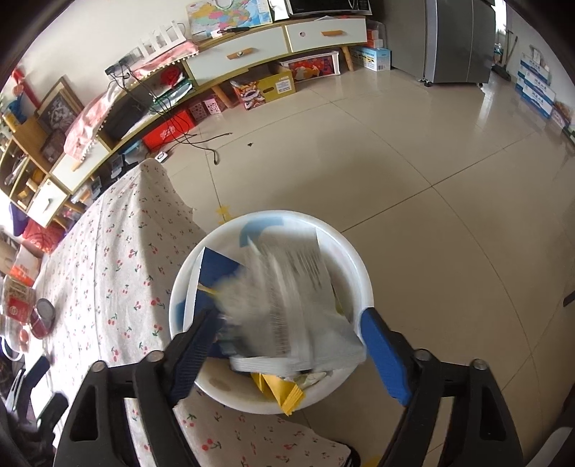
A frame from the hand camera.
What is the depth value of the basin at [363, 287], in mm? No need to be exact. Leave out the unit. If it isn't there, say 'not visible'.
170
